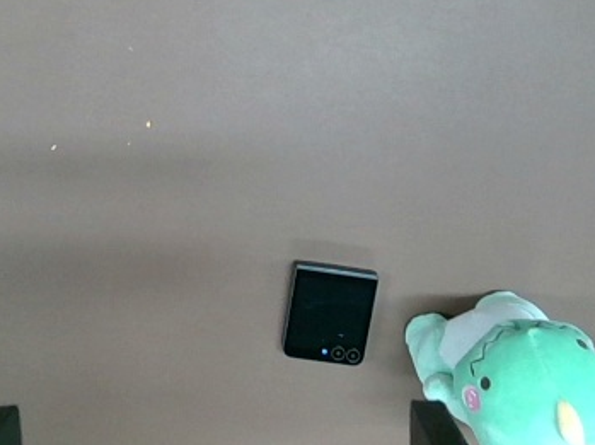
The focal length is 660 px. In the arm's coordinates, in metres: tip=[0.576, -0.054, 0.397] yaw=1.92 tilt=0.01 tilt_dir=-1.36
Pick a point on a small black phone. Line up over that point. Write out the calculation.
Small black phone: at (328, 312)
Spot straight below the gripper: (244, 192)
Offset right in the image ≈ 0.069 m
Offset up in the image ≈ -0.103 m
Image right, in the arm's axes = (cos(yaw), sin(yaw)) = (cos(1.92), sin(1.92)) = (-0.342, 0.940)
Image up, in the arm's axes = (-sin(yaw), cos(yaw)) = (-0.940, -0.342)
Move = offset right × image right + offset up × image up = 0.069 × (-0.342, 0.940) + (-0.103) × (-0.940, -0.342) = (0.073, 0.100) m
Target = tip + move = (0.576, -0.054) + (0.073, 0.100) = (0.649, 0.046) m
Length of the move = √(0.073² + 0.100²) = 0.124 m
Lined up to begin with (within 0.02 m)? 0.124 ≥ 0.02, so no
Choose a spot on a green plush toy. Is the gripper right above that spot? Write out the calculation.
Green plush toy: at (529, 403)
Spot straight below the gripper: (244, 192)
Offset right in the image ≈ 0.175 m
Offset up in the image ≈ -0.109 m
Image right, in the arm's axes = (cos(yaw), sin(yaw)) = (cos(1.92), sin(1.92)) = (-0.342, 0.940)
Image up, in the arm's axes = (-sin(yaw), cos(yaw)) = (-0.940, -0.342)
Move = offset right × image right + offset up × image up = 0.175 × (-0.342, 0.940) + (-0.109) × (-0.940, -0.342) = (0.043, 0.202) m
Target = tip + move = (0.576, -0.054) + (0.043, 0.202) = (0.619, 0.148) m
Length of the move = √(0.043² + 0.202²) = 0.207 m
Lined up (within 0.02 m)? 0.207 ≥ 0.02, so no
